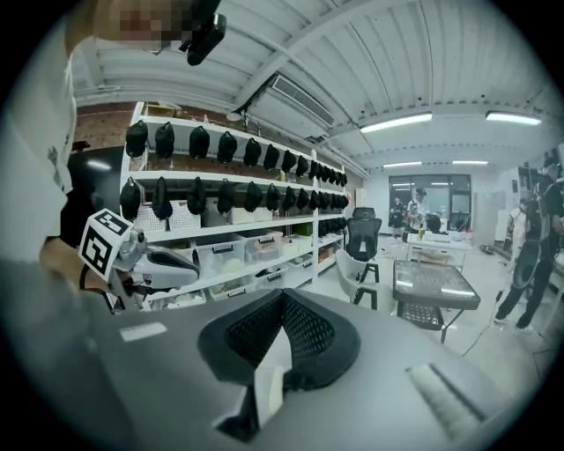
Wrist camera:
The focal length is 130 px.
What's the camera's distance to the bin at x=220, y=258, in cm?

103.5

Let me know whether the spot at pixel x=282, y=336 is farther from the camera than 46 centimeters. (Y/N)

Y.

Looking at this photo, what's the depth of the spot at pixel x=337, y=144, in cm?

312.3

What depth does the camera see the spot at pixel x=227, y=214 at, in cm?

106.9

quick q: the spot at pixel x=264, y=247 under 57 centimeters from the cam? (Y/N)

N.

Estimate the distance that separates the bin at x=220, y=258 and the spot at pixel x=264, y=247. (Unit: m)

0.458

